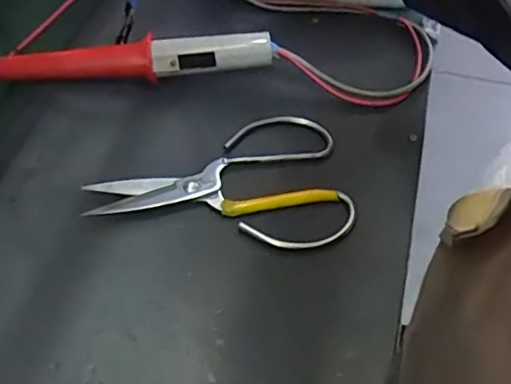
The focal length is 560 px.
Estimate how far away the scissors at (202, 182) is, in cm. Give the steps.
Edges: (82, 215), (331, 134)
Actual span across the line of sight ≈ 20.5 cm
Span in the image = √((331 - 82)² + (215 - 134)²) = 262 px
Depth = focal length × actual span / span in the image = 560 × 20.5 / 262 = 43.8 cm
